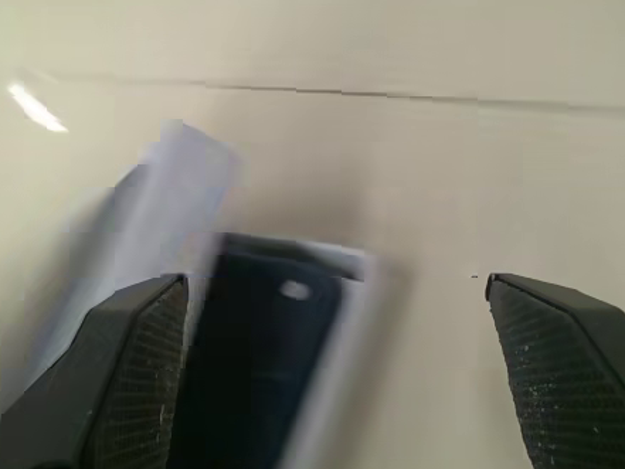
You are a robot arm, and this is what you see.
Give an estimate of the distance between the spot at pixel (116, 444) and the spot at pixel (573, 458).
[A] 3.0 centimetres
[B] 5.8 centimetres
B

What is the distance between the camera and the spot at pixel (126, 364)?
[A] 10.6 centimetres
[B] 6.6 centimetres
B

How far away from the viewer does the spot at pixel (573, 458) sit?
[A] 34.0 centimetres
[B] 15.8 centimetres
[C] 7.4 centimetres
C

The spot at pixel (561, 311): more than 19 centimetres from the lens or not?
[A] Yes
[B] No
B

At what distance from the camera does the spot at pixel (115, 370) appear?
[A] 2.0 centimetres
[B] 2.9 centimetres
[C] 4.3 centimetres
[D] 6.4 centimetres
D

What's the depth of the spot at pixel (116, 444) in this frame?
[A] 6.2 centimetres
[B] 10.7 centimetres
A

